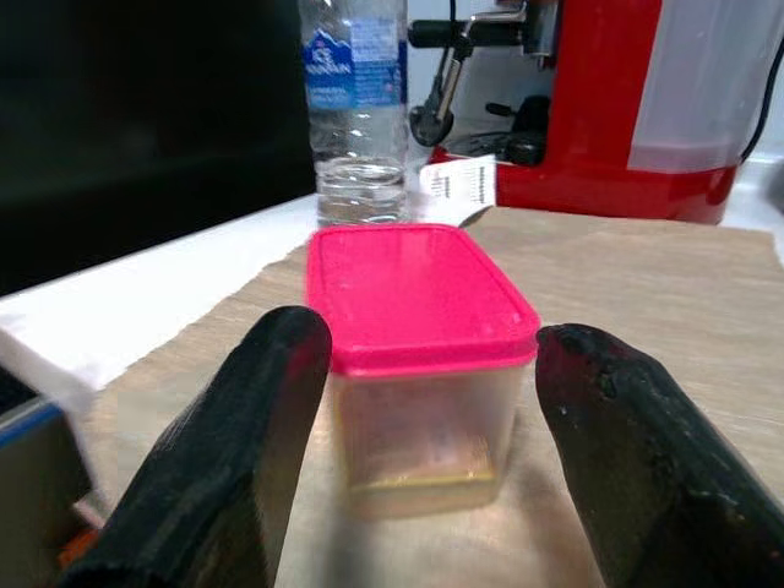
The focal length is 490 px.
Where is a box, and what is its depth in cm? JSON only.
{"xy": [423, 332], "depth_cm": 11.9}
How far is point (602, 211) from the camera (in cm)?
38.7
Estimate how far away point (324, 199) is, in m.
0.320
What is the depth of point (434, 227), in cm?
19.4
